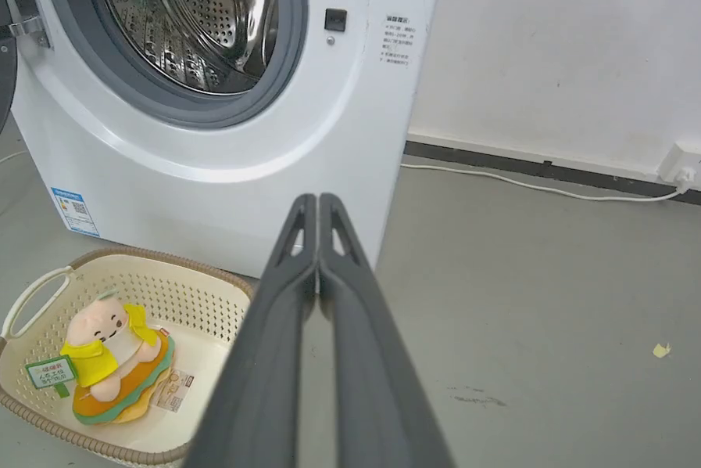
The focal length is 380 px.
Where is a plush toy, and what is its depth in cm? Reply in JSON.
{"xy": [120, 353], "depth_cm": 48.1}
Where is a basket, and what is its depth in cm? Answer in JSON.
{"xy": [194, 297], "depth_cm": 58.3}
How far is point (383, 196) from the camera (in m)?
0.496
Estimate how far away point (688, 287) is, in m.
0.724
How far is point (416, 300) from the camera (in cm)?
69.8
